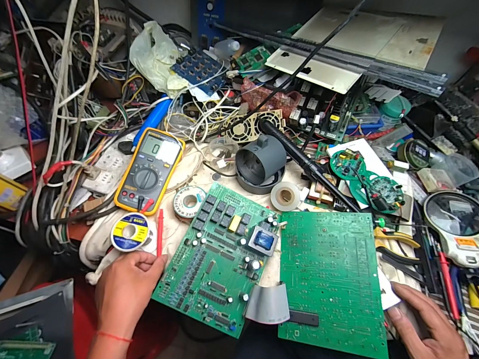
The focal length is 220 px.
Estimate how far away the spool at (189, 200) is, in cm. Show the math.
Opposite edges: (195, 186), (178, 217)
Real size ≈ 7.3 cm
Size in the image = √((195 - 178)² + (217 - 186)²) = 35 px
Distance from the camera = focal length · real size / size in the image = 220 · 7.3 / 35 = 45.9 cm
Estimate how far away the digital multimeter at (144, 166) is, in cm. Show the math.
Opposite edges: (167, 132), (129, 211)
Real size ≈ 18.6 cm
Size in the image = √((167 - 129)² + (211 - 132)²) = 88 px
Distance from the camera = focal length · real size / size in the image = 220 · 18.6 / 88 = 46.5 cm
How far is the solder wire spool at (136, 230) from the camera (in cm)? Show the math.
Opposite edges: (110, 232), (156, 232)
Real size ≈ 8.4 cm
Size in the image = 156 - 110 = 46 px
Distance from the camera = focal length · real size / size in the image = 220 · 8.4 / 46 = 40.2 cm
